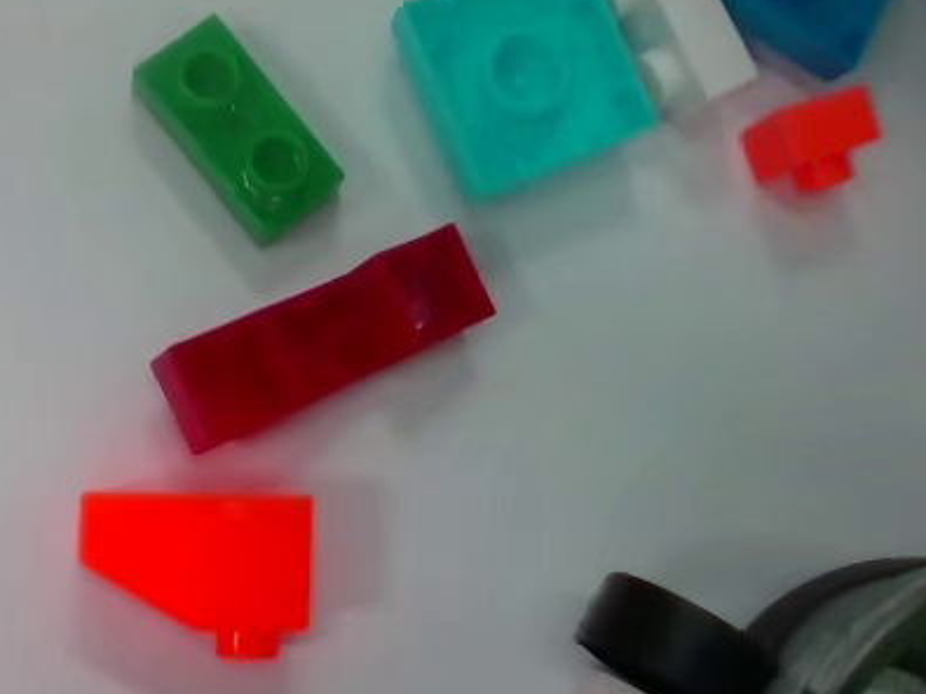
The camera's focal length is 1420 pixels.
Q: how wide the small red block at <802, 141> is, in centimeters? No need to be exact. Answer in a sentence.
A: The breadth of the small red block at <802, 141> is about 2 cm.
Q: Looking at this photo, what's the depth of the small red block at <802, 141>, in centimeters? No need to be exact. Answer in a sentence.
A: The camera sees the small red block at <802, 141> at a depth of 22 cm.
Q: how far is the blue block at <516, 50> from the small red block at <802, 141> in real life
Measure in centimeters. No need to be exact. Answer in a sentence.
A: The real-world distance between the small red block at <802, 141> and the blue block at <516, 50> is approximately 5 cm.
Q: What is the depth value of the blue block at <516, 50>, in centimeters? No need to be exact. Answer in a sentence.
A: In camera coordinates, the blue block at <516, 50> has a depth of 22 cm.
